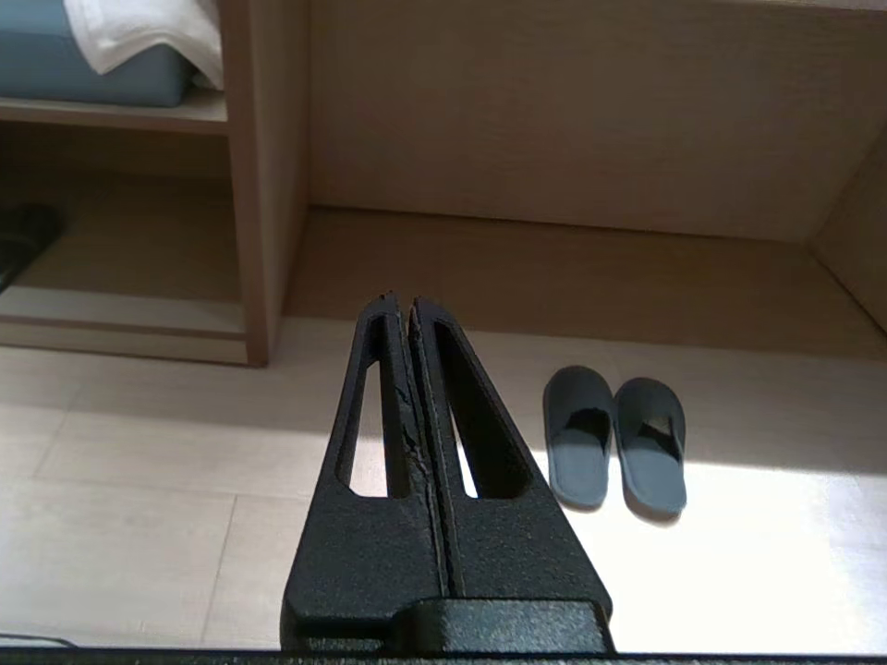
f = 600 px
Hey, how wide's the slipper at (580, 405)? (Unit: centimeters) ~9.5cm.
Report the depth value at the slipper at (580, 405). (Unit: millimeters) ~913mm.
